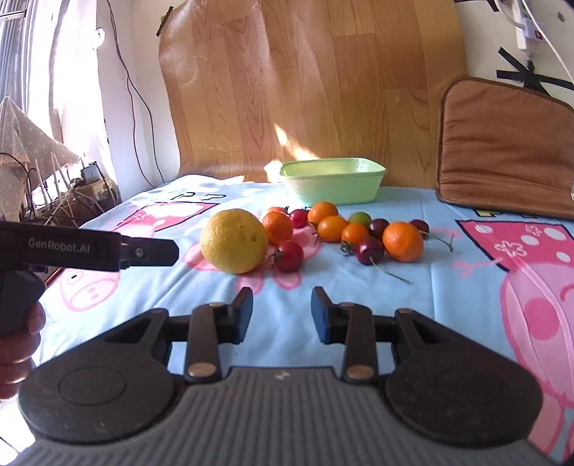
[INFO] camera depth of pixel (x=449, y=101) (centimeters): 39.8
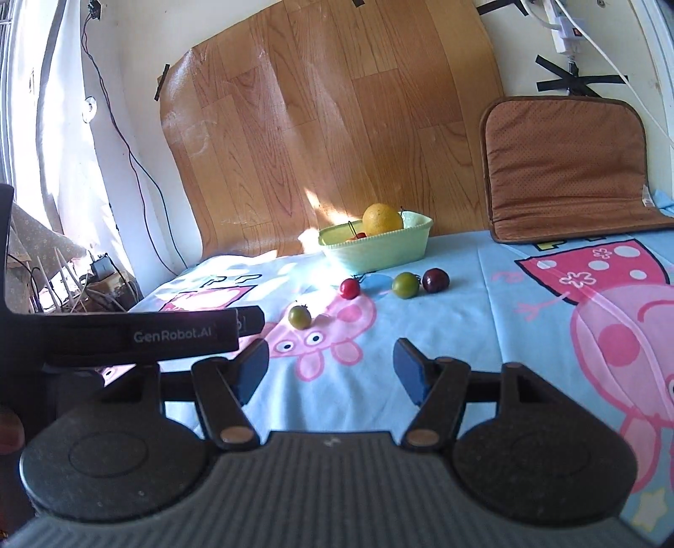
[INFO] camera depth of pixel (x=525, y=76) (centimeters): 40.7
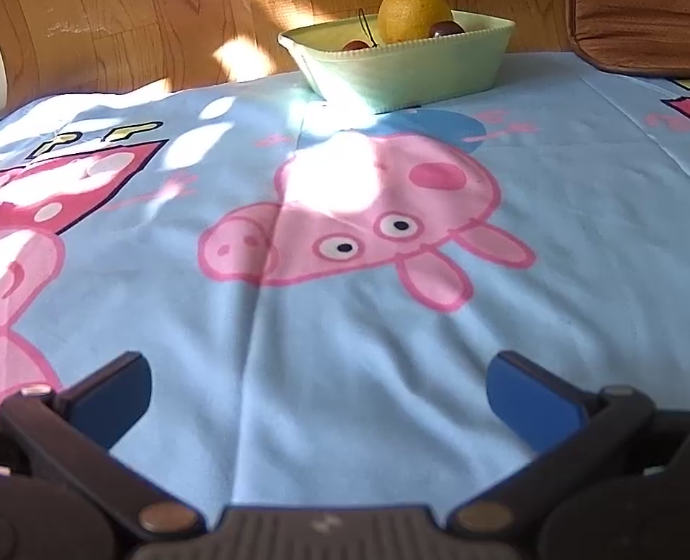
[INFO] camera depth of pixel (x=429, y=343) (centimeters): 20.1
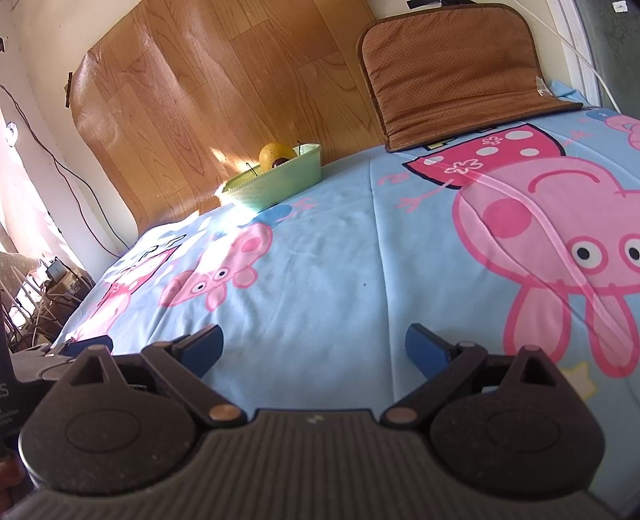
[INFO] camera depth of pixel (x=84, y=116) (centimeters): 55.8
